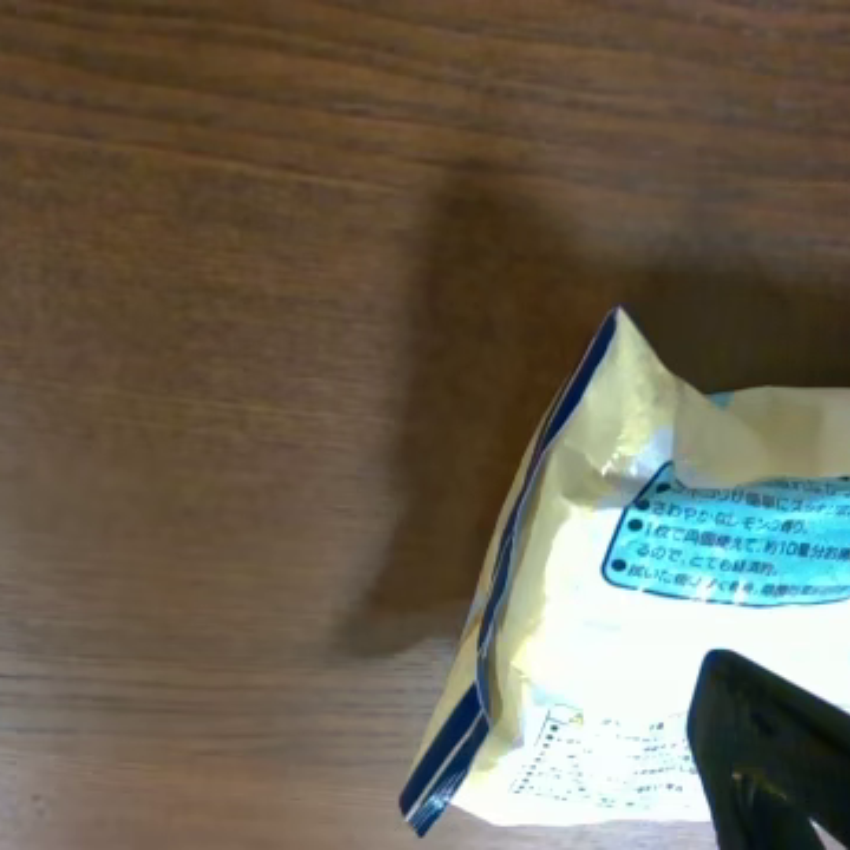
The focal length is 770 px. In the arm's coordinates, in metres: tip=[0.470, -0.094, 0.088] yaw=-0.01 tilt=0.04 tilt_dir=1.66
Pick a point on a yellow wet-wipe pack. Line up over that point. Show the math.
Yellow wet-wipe pack: pixel (820, 530)
Going straight down, the gripper lands at: (319, 405)
Offset right in the image ~ 0.100 m
Offset up in the image ~ -0.010 m
Image right, in the arm's axes = (cos(yaw), sin(yaw)) = (cos(-0.01), sin(-0.01)) = (1.000, -0.010)
Image up, in the arm's axes = (-sin(yaw), cos(yaw)) = (0.010, 1.000)
Move = offset right * image right + offset up * image up = 0.100 * (1.000, -0.010) + (-0.010) * (0.010, 1.000) = (0.100, -0.011) m
New position = tip + move = (0.470, -0.094) + (0.100, -0.011) = (0.570, -0.105) m
Length of the move = sqrt(0.100**2 + (-0.011)**2) = 0.101 m
Lined up before the move (within 0.02 m)? 0.101 >= 0.02, so no
